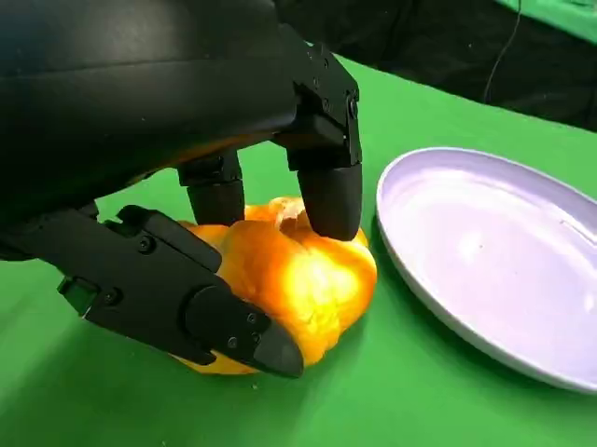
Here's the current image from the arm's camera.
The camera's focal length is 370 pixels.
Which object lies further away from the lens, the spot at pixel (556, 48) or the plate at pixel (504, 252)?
The spot at pixel (556, 48).
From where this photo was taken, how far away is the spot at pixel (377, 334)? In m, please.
Approx. 0.179 meters.
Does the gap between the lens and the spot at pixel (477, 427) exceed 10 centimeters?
Yep.
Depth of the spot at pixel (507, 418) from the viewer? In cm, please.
Approx. 16.0 centimeters.
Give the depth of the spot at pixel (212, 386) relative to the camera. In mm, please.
Approx. 147 millimeters.
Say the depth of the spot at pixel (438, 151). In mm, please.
Approx. 273 millimeters.
